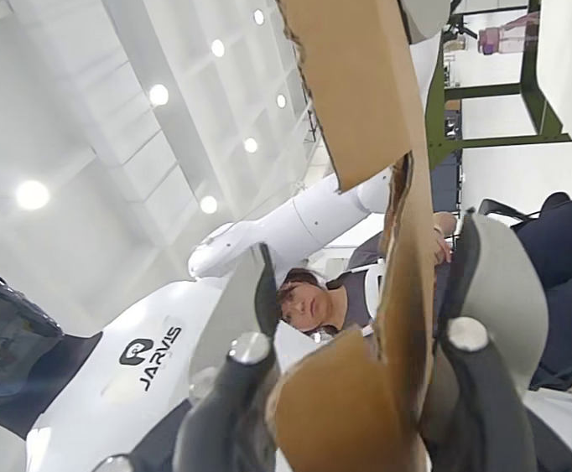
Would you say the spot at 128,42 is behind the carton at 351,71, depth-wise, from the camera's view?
Yes.
